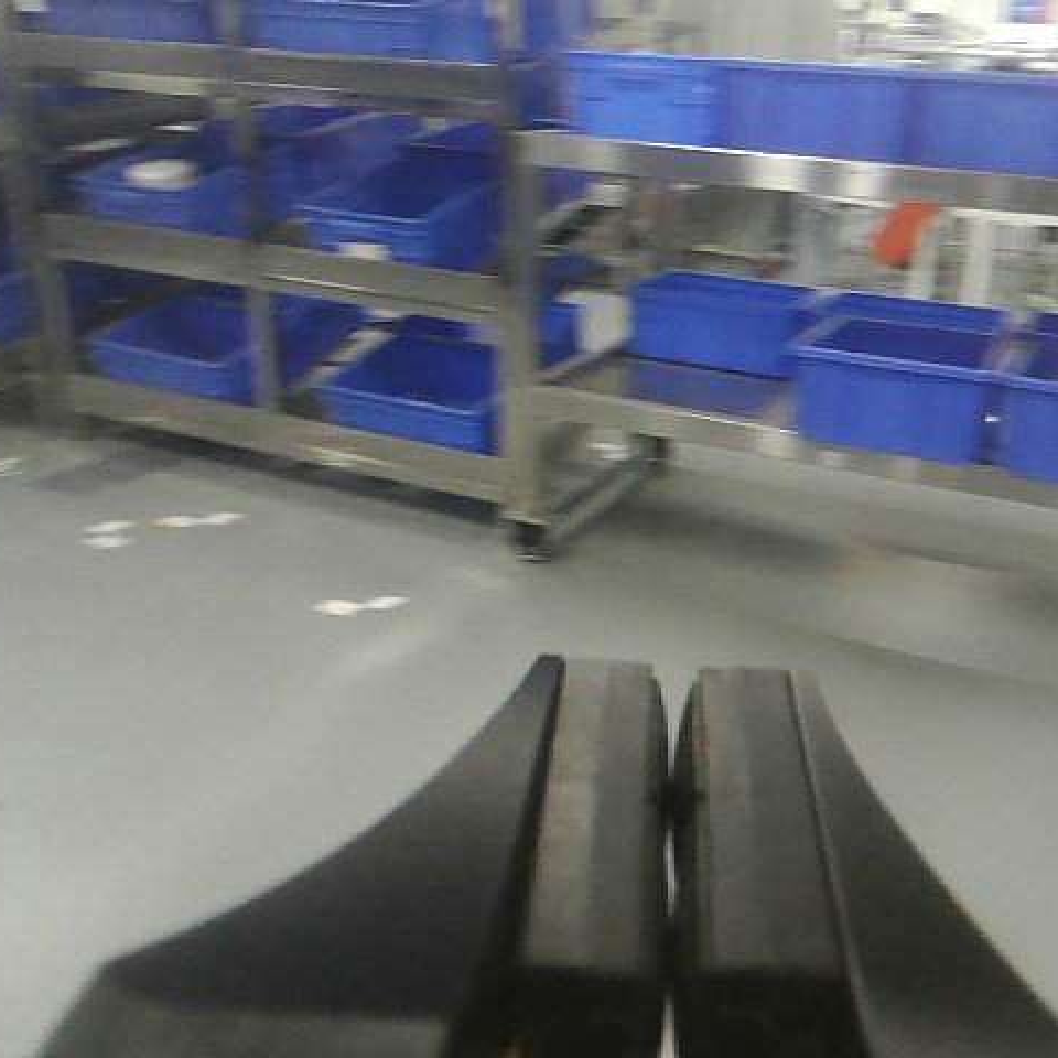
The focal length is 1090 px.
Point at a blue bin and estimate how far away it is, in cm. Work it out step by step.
Position in the image: (882, 386)
Edges: (799, 386), (993, 394)
Size in pixels = sqrt((993 - 799)^2 + (394 - 386)^2) = 194 px
Actual size: about 34.2 cm
Depth = focal length * actual size / size in pixels = 1090 * 34.2 / 194 = 192.2 cm
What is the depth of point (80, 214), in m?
2.70
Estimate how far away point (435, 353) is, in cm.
282.8
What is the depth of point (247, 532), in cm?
240.2
